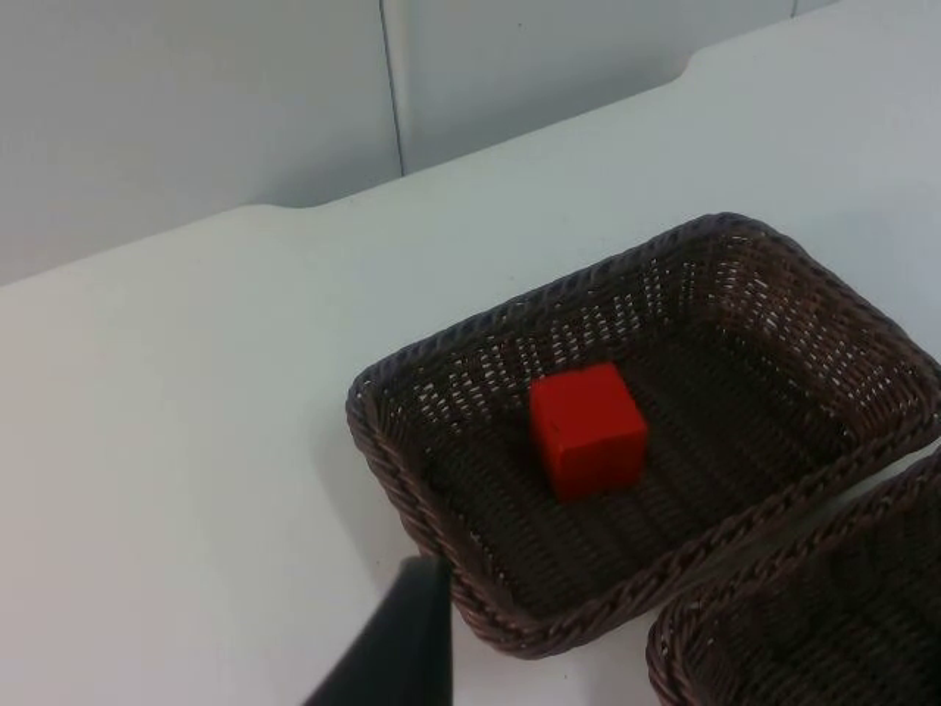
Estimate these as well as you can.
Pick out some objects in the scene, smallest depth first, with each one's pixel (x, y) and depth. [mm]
1. brown wicker basket: [849, 614], 461 mm
2. red cube: [590, 433], 470 mm
3. brown wicker basket: [766, 387], 554 mm

